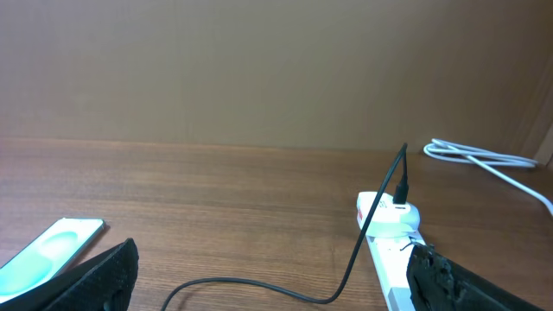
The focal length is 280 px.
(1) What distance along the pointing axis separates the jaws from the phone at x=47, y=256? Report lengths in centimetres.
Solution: 17.2
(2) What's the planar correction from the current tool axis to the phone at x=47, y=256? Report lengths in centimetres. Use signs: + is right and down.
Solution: [-26.6, 17.1]
